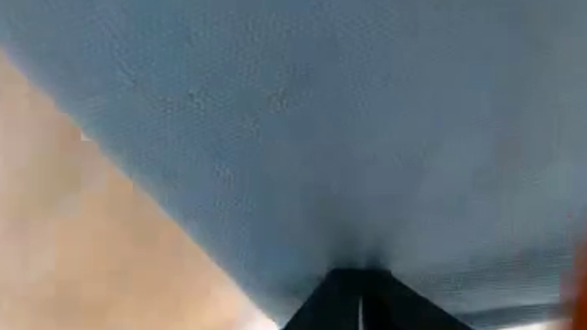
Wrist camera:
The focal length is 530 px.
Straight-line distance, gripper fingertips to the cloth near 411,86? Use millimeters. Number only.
43
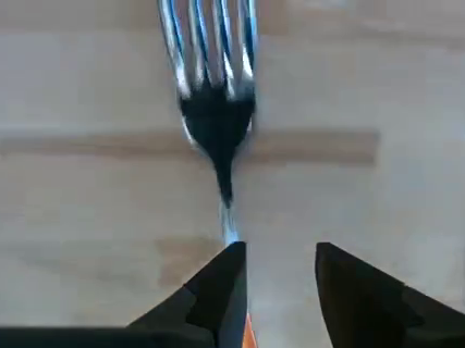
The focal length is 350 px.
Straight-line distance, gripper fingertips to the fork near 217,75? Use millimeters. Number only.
61
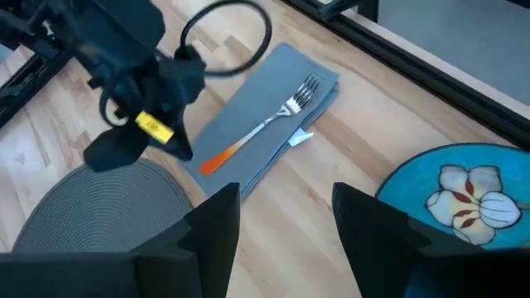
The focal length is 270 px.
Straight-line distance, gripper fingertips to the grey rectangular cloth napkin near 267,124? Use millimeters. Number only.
271
